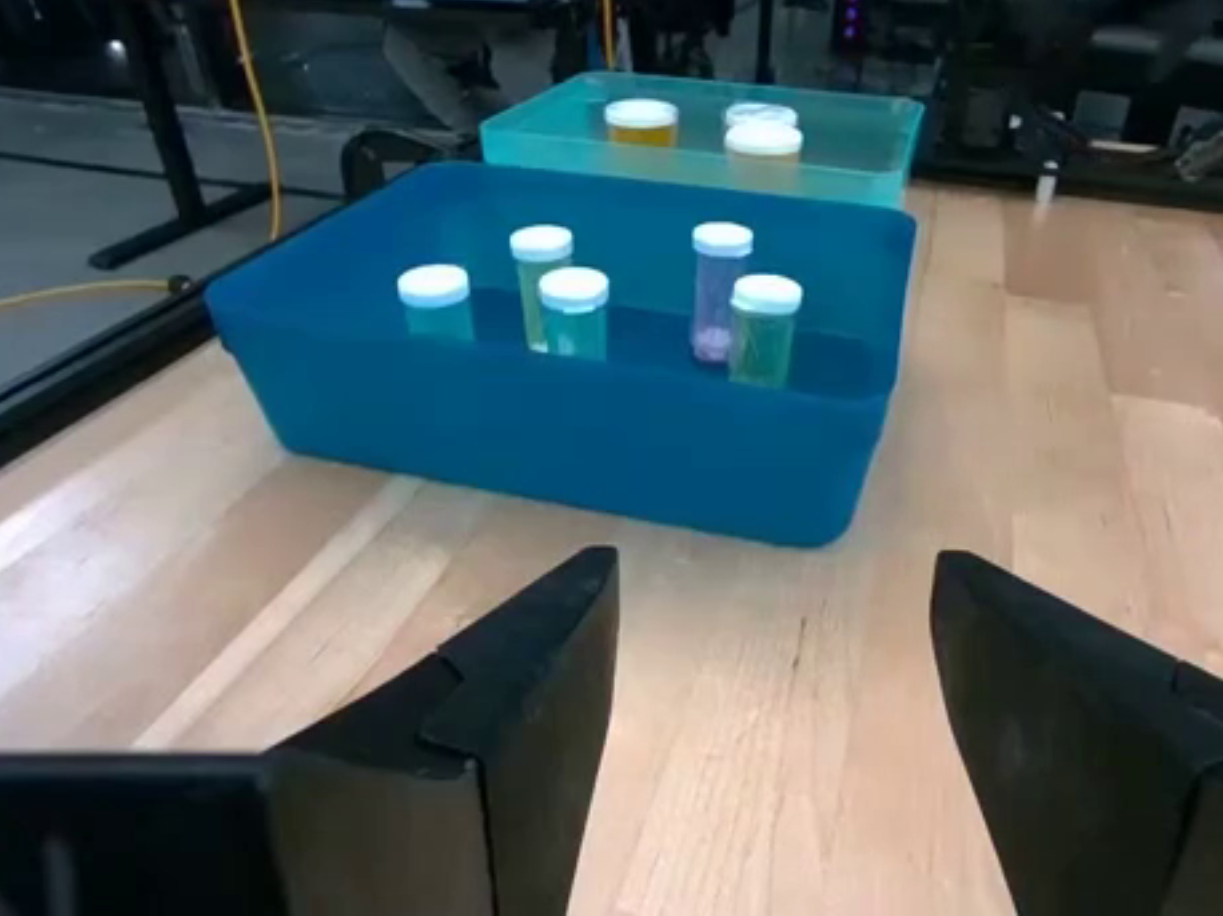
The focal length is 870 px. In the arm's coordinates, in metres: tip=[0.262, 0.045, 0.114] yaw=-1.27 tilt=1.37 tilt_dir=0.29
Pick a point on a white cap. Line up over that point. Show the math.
White cap: pixel (433, 287)
Going straight down, the gripper lands: below the image
Gap right in the image ~ -0.112 m
Gap up in the image ~ 0.237 m
Image right, in the arm's axes = (cos(yaw), sin(yaw)) = (cos(-1.27), sin(-1.27)) = (0.296, -0.955)
Image up, in the arm's axes = (-sin(yaw), cos(yaw)) = (0.955, 0.296)
Move = gap right * image right + gap up * image up = -0.112 * (0.296, -0.955) + 0.237 * (0.955, 0.296) = (0.193, 0.177) m
Target = tip + move = (0.262, 0.045) + (0.193, 0.177) = (0.455, 0.222) m
Length of the move = sqrt(0.193**2 + 0.177**2) = 0.262 m
Lined up to begin with (within 0.02 m)? 0.262 >= 0.02, so no
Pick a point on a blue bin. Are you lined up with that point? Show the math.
Blue bin: pixel (634, 436)
Going straight down, the gripper lands: below the image
Gap right in the image ~ -0.029 m
Gap up in the image ~ 0.172 m
Image right, in the arm's axes = (cos(yaw), sin(yaw)) = (cos(-1.27), sin(-1.27)) = (0.296, -0.955)
Image up, in the arm's axes = (-sin(yaw), cos(yaw)) = (0.955, 0.296)
Move = gap right * image right + gap up * image up = -0.029 * (0.296, -0.955) + 0.172 * (0.955, 0.296) = (0.156, 0.079) m
Target = tip + move = (0.262, 0.045) + (0.156, 0.079) = (0.418, 0.124) m
Length of the move = sqrt(0.156**2 + 0.079**2) = 0.175 m
Lined up (within 0.02 m)? 0.175 >= 0.02, so no
